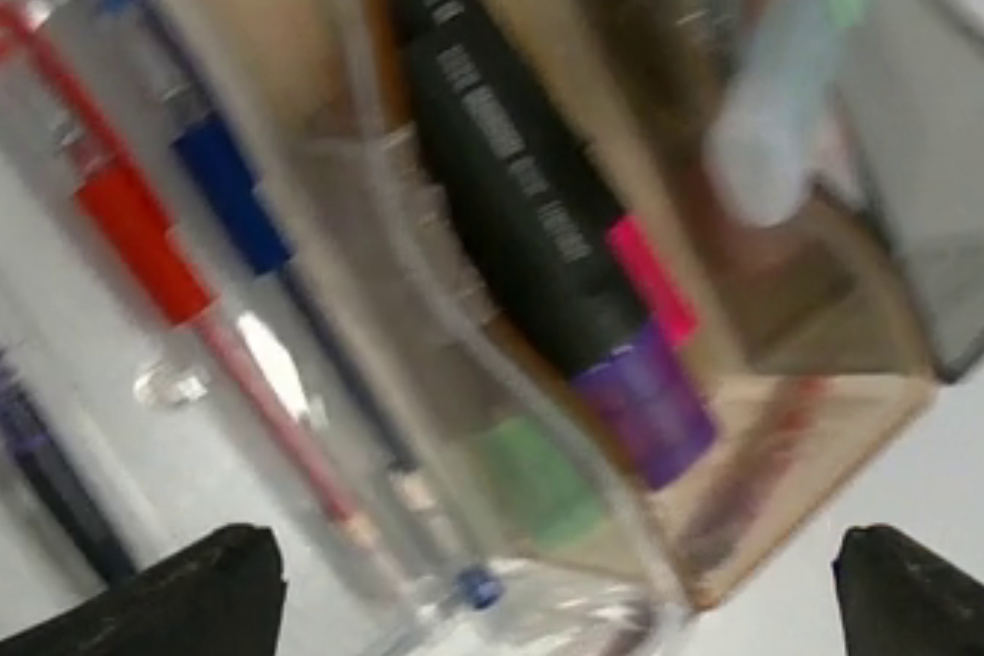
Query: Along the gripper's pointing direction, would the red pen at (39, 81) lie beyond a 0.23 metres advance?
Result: No.
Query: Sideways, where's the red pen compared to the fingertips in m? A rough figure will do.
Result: Left by 0.09 metres.
